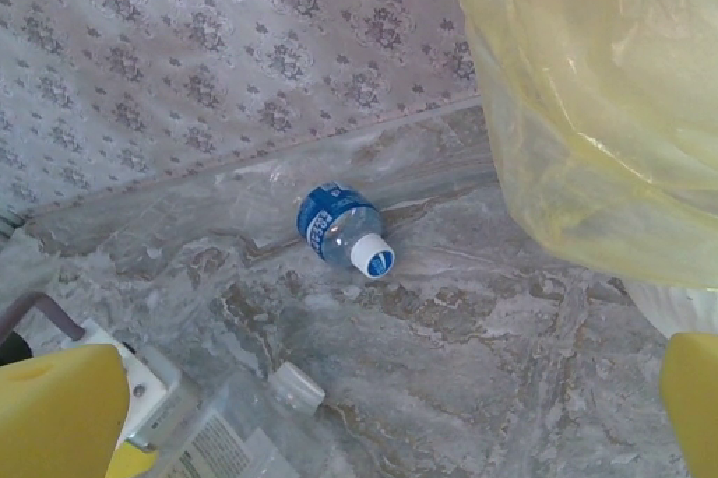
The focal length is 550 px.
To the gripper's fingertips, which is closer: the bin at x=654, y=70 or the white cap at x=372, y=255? the bin
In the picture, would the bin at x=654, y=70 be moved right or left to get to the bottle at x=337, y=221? left
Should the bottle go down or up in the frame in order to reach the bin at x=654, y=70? up
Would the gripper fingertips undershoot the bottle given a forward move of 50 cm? nope
